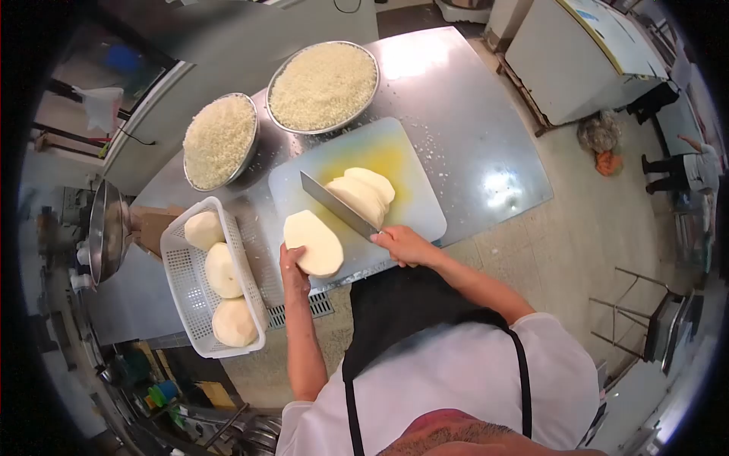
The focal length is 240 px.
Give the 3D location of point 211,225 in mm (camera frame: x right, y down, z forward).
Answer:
(-476, -9, 548)

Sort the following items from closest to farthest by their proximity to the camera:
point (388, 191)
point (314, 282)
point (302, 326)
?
point (302, 326) → point (388, 191) → point (314, 282)

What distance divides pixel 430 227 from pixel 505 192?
24.9 cm

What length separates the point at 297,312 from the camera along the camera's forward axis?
1.397ft

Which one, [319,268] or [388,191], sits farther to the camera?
[388,191]

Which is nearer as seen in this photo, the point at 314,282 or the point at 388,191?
the point at 388,191

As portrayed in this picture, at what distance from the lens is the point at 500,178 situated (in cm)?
57.7

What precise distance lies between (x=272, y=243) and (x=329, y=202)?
222mm

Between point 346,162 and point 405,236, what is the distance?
25.2 cm

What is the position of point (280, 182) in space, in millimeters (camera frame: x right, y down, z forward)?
(-266, -124, 592)

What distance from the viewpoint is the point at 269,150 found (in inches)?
25.09

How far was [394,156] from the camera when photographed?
55.6 cm

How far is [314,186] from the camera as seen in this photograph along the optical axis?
55.5cm

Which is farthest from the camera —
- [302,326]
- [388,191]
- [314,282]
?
[314,282]

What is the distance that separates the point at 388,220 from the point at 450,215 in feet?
0.546

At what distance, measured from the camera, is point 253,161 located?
0.639 metres

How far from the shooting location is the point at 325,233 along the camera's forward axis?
1.601 feet

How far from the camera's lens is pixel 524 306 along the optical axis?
0.347 metres

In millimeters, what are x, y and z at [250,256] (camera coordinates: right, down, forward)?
(-389, 87, 637)

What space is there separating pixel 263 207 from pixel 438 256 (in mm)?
512

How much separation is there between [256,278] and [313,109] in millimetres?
505

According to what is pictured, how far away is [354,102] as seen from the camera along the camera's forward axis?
0.492 meters
